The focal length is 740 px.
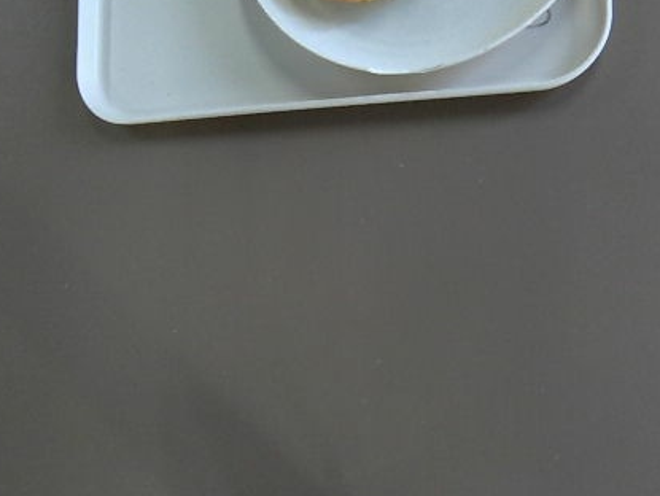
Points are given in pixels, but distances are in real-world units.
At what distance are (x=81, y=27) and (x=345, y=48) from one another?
6.76 inches

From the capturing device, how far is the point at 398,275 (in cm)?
39.0

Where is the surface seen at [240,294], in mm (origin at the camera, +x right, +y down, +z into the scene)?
(-51, 27, 420)

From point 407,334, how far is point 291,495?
0.110 meters

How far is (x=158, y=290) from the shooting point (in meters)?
0.438

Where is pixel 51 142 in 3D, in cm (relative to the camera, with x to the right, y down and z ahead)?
(-17.5, -6.6, 47.3)

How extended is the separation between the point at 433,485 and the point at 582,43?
0.237 meters

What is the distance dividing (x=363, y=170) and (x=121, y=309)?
0.168 meters

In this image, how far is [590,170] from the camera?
0.363 m

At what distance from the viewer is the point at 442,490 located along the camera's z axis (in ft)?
1.219

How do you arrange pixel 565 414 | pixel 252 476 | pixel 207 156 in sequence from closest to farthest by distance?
1. pixel 565 414
2. pixel 252 476
3. pixel 207 156

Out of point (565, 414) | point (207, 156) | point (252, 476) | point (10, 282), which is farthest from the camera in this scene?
point (10, 282)

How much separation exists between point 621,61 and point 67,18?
1.096 ft

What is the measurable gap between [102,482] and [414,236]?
0.776ft

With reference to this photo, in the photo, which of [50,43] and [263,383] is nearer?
[263,383]

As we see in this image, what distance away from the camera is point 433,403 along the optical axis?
0.378 metres

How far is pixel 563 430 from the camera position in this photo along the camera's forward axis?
0.355 m

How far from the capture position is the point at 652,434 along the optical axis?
0.342 m

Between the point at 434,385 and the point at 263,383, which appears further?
the point at 263,383

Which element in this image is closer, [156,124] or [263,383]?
[263,383]

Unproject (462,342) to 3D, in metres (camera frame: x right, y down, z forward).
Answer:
(0.068, 0.049, 0.376)

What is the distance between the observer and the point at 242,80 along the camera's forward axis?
43.1 cm

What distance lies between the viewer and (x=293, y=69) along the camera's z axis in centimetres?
42.0
